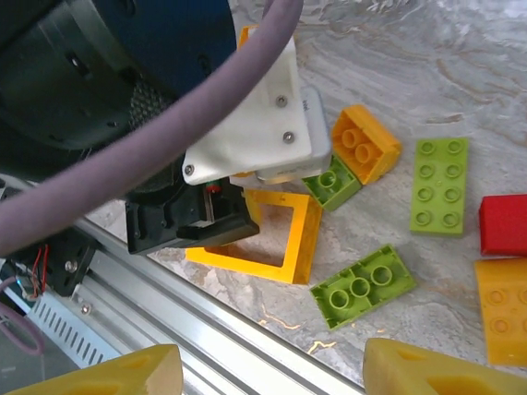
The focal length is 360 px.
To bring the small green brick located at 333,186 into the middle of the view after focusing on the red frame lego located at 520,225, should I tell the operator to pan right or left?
Left.
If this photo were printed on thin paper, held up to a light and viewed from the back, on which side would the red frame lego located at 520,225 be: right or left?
Left.
